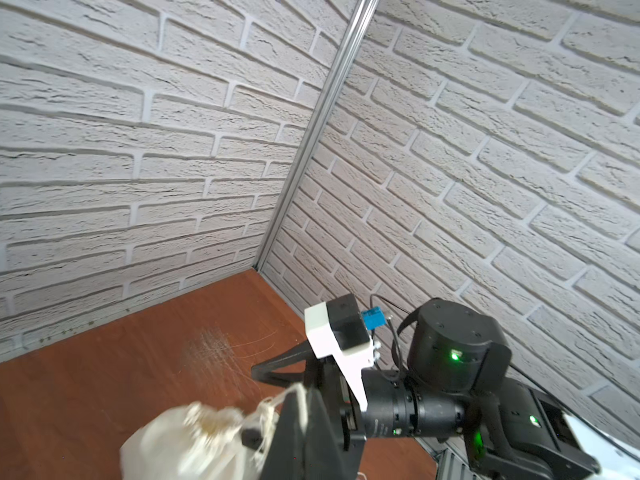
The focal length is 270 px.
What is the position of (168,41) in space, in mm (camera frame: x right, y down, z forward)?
(-211, -257, 368)

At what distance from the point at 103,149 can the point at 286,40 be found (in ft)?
1.193

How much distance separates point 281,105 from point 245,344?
20.95 inches

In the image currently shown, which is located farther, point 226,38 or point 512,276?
point 512,276

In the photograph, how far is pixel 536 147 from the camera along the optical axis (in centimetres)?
51.0

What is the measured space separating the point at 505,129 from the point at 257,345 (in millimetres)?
683

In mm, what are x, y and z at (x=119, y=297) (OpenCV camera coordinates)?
(-432, 114, 548)

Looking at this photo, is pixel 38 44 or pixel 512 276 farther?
pixel 512 276

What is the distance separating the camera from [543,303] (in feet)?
1.780

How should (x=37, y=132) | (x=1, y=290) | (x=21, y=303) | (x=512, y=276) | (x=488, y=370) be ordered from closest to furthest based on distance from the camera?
1. (x=488, y=370)
2. (x=37, y=132)
3. (x=1, y=290)
4. (x=21, y=303)
5. (x=512, y=276)

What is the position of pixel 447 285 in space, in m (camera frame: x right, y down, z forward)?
(0.288, 0.099, 0.629)

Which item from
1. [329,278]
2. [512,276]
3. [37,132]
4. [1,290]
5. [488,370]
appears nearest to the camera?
[488,370]

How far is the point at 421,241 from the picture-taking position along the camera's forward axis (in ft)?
2.115

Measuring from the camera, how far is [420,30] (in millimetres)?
577

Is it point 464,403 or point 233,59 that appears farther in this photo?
point 233,59

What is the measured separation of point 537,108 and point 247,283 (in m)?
0.761

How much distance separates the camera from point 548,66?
1.592 ft

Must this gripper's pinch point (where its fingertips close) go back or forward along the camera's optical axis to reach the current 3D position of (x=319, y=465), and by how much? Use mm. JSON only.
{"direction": "back", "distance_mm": 34}

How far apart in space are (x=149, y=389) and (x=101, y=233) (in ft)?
0.929

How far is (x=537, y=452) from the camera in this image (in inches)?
9.00

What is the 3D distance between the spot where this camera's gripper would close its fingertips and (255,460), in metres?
0.244

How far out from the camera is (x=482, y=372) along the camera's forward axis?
0.780ft

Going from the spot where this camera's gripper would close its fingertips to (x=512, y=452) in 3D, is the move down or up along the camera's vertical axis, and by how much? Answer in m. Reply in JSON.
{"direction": "down", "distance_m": 0.111}

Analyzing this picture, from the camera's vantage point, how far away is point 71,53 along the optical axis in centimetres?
30.1

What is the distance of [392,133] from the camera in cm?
64.1

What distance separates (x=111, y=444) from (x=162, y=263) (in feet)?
1.045

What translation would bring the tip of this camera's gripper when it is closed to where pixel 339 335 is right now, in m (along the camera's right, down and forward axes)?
(0.021, 0.020, 0.126)
